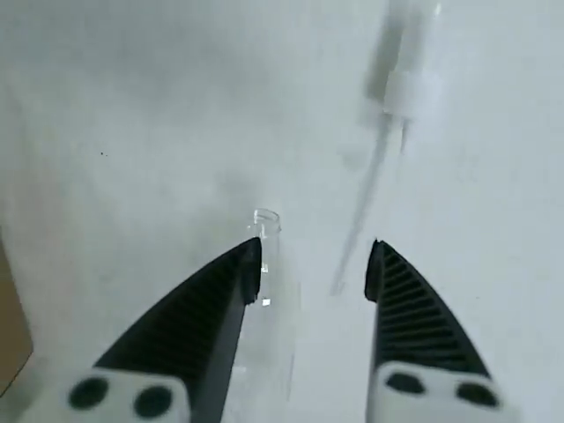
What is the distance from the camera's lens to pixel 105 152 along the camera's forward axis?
0.181 m

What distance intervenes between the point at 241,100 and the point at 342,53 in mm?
48

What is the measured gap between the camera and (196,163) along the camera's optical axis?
183 mm

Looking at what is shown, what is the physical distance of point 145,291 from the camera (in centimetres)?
20.7

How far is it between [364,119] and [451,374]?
0.121 meters

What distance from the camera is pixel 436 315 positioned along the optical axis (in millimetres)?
100

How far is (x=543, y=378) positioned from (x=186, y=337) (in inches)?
8.82

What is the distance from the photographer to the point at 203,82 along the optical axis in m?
0.171

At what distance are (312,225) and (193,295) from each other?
9.4 cm

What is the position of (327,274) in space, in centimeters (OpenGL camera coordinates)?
(1.9, -3.2, -20.3)

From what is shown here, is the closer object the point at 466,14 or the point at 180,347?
the point at 180,347

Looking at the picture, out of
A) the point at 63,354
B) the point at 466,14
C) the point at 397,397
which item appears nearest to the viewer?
the point at 397,397

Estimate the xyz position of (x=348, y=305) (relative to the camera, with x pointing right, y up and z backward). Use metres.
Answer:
(0.030, -0.049, -0.209)

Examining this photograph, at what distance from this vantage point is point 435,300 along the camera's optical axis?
0.105m

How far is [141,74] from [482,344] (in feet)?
0.721

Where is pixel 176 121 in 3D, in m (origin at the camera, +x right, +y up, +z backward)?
(-0.051, 0.040, -0.177)

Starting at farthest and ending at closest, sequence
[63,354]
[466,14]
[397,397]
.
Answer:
[63,354], [466,14], [397,397]

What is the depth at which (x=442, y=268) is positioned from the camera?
202 mm

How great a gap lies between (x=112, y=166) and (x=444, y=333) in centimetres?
15.6

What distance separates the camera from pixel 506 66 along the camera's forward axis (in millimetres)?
170

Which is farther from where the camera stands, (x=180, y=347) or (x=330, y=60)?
(x=330, y=60)

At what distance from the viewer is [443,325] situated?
97 millimetres

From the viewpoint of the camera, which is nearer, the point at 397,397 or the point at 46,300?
the point at 397,397
